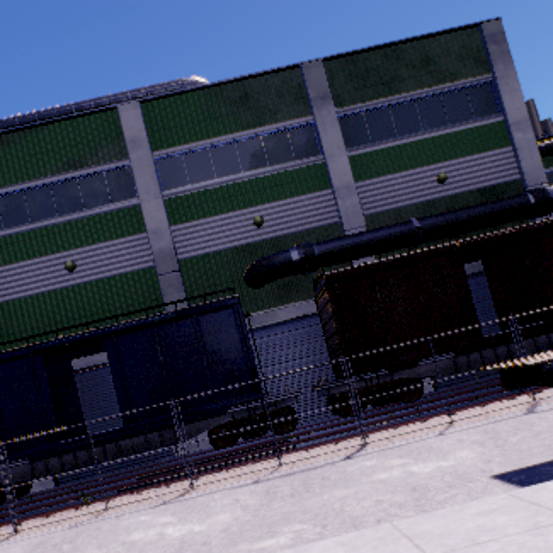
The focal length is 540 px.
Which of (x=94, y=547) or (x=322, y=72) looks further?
(x=322, y=72)

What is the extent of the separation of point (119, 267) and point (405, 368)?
12.5 m

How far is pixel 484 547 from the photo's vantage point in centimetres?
414

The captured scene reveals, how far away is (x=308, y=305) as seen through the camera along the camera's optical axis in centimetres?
2290

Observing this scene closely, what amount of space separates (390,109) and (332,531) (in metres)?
21.3

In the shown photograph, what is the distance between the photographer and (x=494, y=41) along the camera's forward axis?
84.3ft

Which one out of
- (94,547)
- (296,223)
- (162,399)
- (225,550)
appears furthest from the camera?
(296,223)

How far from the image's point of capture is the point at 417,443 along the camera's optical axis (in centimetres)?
1134

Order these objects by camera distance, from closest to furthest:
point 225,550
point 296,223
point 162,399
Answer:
point 225,550
point 162,399
point 296,223

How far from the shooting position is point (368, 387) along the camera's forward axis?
1700 centimetres

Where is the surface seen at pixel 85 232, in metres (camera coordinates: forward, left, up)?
(23.12, 8.02, 1.73)

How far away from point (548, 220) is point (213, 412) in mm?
12608

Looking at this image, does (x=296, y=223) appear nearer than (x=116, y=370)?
No

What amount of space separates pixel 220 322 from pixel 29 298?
32.1 feet

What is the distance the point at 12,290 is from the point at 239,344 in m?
11.1

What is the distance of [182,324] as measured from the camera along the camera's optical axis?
683 inches

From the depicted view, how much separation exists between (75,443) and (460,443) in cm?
1166

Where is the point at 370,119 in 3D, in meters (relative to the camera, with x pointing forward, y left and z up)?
(25.00, -3.97, 6.53)

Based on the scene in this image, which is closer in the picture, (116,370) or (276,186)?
(116,370)

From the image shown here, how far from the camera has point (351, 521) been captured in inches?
293

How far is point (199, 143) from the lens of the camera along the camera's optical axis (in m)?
24.2

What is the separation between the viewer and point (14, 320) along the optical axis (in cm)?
2214

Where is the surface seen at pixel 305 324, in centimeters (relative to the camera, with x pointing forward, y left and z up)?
(2296, -118, -211)
